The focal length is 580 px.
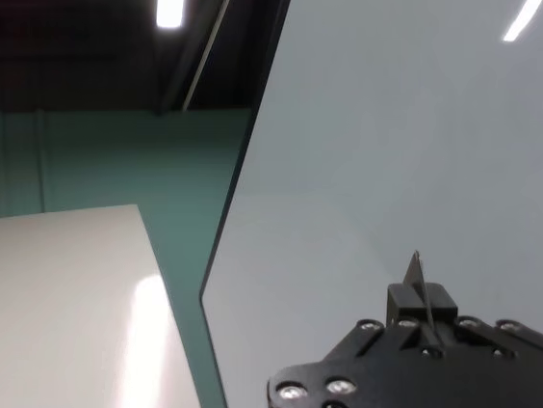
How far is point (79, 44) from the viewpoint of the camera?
7.327 feet

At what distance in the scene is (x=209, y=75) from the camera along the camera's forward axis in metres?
2.32

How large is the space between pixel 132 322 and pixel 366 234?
1.19 metres

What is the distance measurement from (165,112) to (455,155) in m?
2.04

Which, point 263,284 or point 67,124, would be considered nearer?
point 263,284

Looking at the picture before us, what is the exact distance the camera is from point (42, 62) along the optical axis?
2.20m

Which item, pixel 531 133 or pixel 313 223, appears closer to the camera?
pixel 531 133

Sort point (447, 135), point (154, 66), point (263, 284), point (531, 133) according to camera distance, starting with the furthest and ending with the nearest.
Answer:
point (154, 66)
point (263, 284)
point (447, 135)
point (531, 133)

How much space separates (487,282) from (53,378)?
1.30 m

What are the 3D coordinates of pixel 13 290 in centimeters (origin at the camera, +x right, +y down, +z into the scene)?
(-69.3, 23.3, 157.8)

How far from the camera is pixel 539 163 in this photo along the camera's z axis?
11.79 inches

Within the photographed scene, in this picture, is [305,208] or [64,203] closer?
[305,208]

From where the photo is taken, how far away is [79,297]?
1589mm

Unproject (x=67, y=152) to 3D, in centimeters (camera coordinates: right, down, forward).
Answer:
(-71.8, -18.0, 206.2)

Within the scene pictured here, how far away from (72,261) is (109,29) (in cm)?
102.6

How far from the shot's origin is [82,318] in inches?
60.75

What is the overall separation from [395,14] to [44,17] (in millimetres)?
2087

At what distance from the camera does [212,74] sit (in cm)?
233.0

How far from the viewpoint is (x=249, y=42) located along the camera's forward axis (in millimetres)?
2329

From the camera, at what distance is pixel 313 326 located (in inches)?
24.97

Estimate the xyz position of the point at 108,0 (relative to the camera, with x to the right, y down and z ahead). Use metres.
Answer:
(-0.611, -0.761, 2.198)

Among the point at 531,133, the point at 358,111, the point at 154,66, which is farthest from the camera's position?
the point at 154,66

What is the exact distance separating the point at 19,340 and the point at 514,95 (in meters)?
1.44
